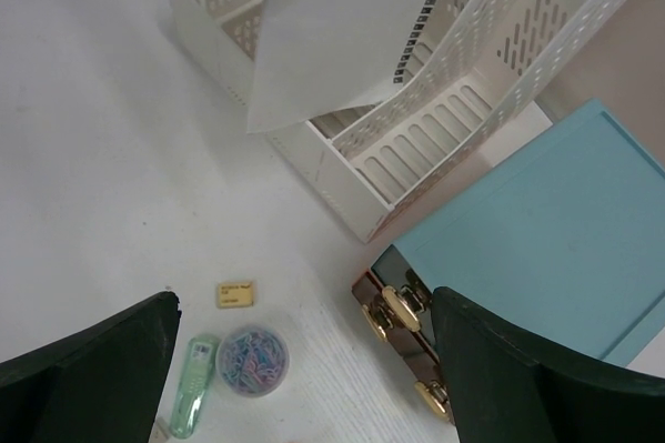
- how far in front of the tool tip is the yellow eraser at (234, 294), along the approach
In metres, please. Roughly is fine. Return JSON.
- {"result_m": 0.15}
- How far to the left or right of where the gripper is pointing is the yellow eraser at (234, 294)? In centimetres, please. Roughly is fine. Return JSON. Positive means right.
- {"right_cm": -7}
